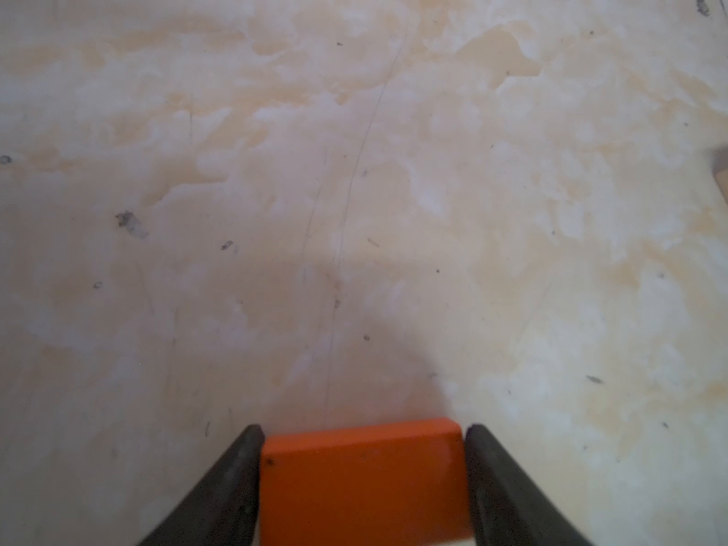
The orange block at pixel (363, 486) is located 1 cm from the end effector's fingertips.
